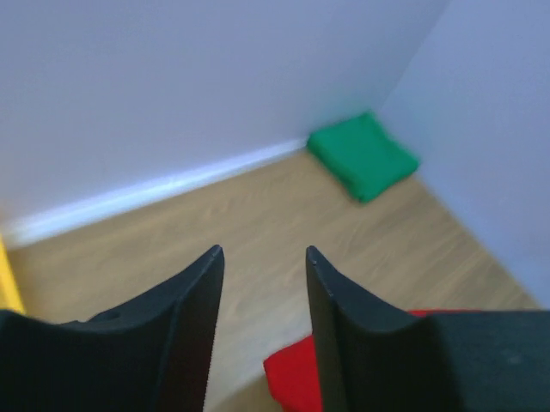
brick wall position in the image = not visible
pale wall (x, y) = (172, 86)
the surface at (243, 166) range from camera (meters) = 0.673
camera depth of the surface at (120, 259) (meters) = 0.501
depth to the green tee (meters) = 0.743
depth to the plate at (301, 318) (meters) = not in the image
